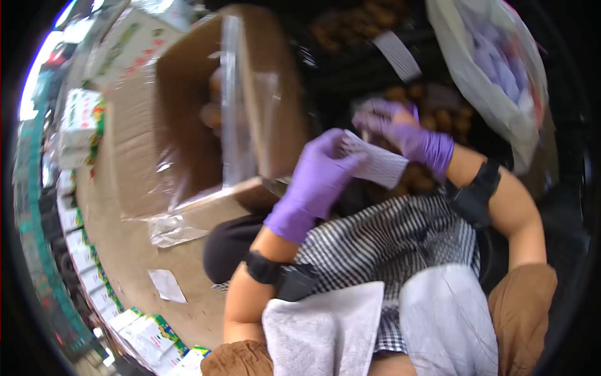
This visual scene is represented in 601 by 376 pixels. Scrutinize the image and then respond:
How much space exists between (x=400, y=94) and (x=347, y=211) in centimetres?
34.6

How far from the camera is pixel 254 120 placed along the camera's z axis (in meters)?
0.31

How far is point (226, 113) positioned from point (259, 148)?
0.10m

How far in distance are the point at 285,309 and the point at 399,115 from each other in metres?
0.31

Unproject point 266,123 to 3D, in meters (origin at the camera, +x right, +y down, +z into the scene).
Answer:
(-0.062, -0.110, 0.318)

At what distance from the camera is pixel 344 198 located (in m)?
0.35

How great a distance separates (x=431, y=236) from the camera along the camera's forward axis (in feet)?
1.04

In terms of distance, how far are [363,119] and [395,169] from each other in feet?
0.30

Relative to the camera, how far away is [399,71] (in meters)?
0.29

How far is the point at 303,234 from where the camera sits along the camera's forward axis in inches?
9.39

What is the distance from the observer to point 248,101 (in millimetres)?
306

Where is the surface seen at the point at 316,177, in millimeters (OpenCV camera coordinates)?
(16, -10, 218)

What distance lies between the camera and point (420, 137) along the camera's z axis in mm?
226

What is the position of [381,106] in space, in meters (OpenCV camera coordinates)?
(0.120, -0.123, 0.258)

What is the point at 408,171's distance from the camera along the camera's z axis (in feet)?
1.51

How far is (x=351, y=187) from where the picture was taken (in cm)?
34.1
